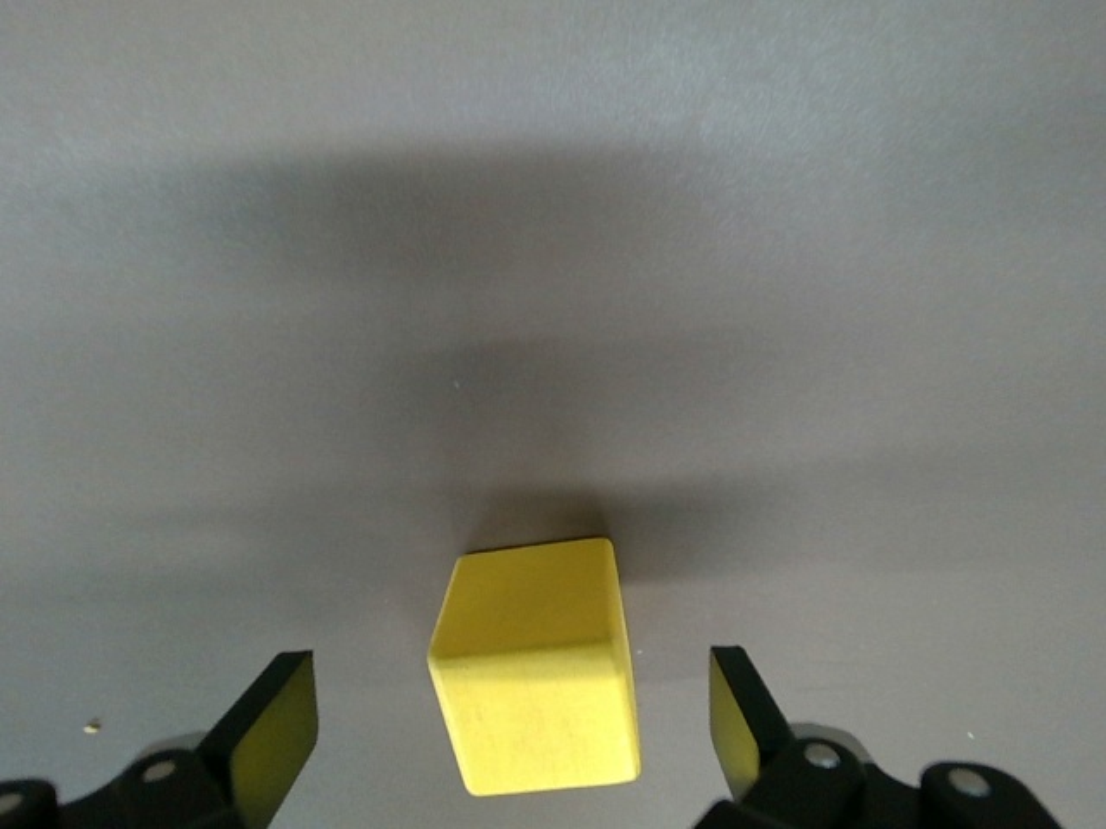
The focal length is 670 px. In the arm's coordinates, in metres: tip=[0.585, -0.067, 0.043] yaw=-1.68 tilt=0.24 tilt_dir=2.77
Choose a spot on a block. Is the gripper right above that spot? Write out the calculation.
Block: at (534, 665)
Where the gripper would land: (515, 646)
Error right in the image ≈ 0.004 m
Error up in the image ≈ -0.003 m
Image right, in the arm's axes = (cos(yaw), sin(yaw)) = (cos(-1.68), sin(-1.68)) = (-0.109, -0.994)
Image up, in the arm's axes = (-sin(yaw), cos(yaw)) = (0.994, -0.109)
Move = error right × image right + error up × image up = 0.004 × (-0.109, -0.994) + (-0.003) × (0.994, -0.109) = (-0.003, -0.004) m
New position = tip + move = (0.585, -0.067) + (-0.003, -0.004) = (0.582, -0.071) m
Distance to move = √((-0.003)² + (-0.004)²) = 0.005 m
Lined up (within 0.02 m)? 0.005 < 0.02, so yes
